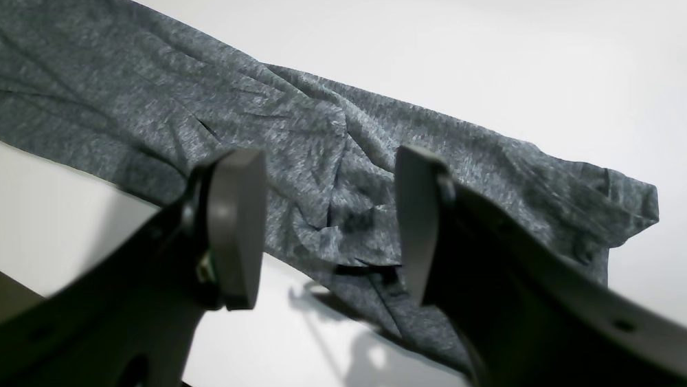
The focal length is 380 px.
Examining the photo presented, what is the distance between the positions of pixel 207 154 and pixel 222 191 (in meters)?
0.234

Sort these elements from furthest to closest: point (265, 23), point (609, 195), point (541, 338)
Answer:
1. point (265, 23)
2. point (609, 195)
3. point (541, 338)

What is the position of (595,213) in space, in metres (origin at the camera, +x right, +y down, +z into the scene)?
(0.164, 0.013, 0.252)

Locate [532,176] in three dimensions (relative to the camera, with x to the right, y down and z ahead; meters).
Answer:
(0.135, -0.013, 0.277)

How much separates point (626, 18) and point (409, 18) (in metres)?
0.177

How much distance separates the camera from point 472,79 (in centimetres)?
31.1

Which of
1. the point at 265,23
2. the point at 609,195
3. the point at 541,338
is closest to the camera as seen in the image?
the point at 541,338

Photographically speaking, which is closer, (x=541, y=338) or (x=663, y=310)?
(x=541, y=338)

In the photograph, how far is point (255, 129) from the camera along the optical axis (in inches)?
11.72

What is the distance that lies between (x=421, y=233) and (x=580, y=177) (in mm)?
226

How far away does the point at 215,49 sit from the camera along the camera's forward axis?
323mm

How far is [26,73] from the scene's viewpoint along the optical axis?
337 mm

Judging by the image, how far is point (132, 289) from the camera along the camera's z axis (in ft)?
0.207

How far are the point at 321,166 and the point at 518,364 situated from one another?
224 millimetres

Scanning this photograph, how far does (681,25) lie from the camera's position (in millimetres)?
314

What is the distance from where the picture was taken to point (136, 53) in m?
0.331

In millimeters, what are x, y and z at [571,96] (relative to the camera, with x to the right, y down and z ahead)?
(180, -77, 304)

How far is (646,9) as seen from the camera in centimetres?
31.7

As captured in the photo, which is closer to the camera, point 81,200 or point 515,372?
point 515,372

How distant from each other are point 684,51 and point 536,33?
11.6 cm

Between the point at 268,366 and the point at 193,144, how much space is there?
7.09 inches

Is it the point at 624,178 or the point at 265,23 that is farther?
the point at 265,23

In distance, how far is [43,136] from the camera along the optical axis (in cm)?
32.9
